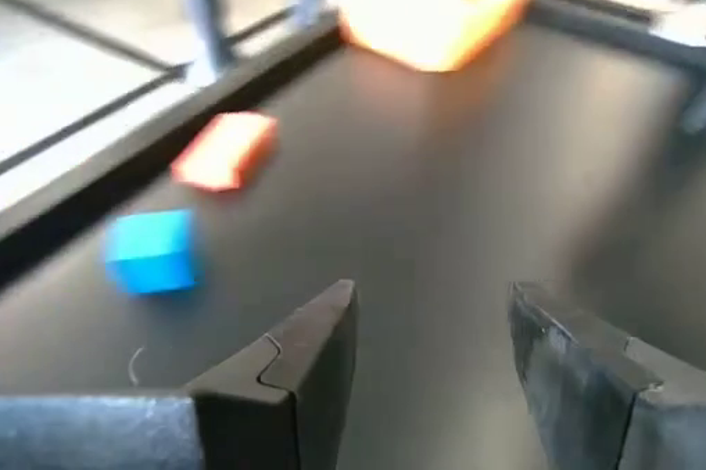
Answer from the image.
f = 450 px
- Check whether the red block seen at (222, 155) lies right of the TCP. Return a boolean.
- False
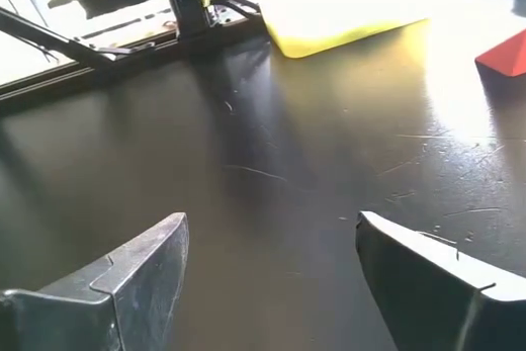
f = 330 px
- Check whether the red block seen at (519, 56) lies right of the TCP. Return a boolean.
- True
